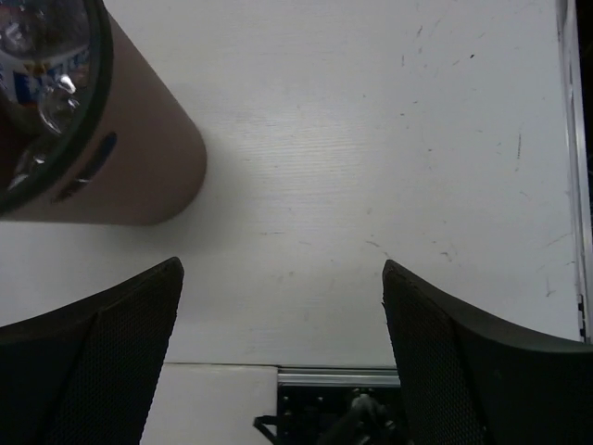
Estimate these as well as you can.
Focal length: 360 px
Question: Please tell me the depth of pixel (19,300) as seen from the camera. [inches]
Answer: 18.0

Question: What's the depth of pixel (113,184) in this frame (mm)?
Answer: 270

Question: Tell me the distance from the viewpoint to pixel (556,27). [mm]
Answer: 438

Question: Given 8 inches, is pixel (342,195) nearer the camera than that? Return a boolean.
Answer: false

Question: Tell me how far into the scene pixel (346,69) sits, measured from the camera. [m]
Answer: 0.450

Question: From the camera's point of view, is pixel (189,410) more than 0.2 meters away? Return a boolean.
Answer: true

